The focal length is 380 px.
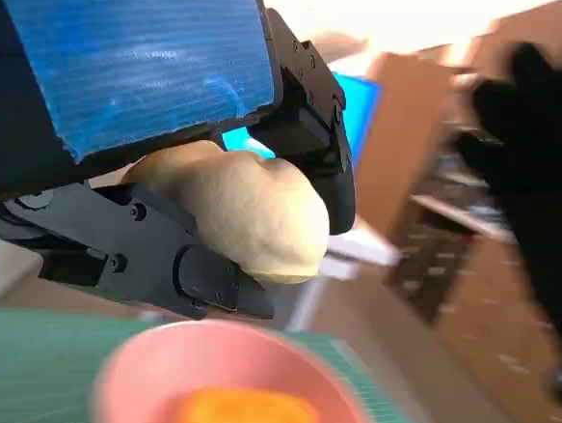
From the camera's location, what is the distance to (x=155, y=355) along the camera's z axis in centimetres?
31.6

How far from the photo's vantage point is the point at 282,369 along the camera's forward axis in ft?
1.166

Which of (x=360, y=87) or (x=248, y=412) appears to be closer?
(x=248, y=412)

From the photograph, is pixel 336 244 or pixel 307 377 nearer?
pixel 307 377

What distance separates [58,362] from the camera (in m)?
0.360

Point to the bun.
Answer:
(247,209)

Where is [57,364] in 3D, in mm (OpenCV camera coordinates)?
(-214, 146, 357)

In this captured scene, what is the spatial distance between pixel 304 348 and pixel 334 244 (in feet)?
2.690

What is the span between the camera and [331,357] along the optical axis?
0.558 metres

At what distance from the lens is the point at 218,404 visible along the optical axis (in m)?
0.302

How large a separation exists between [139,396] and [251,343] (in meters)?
0.111

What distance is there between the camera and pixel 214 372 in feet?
1.145

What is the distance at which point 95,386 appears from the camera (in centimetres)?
34.9

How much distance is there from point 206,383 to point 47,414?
128 mm

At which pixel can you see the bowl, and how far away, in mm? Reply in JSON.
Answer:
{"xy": [150, 369], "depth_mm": 308}

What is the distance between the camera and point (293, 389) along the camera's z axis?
0.344 m

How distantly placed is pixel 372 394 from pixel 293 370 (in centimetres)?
21.2

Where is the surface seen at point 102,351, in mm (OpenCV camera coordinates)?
(-190, 148, 398)
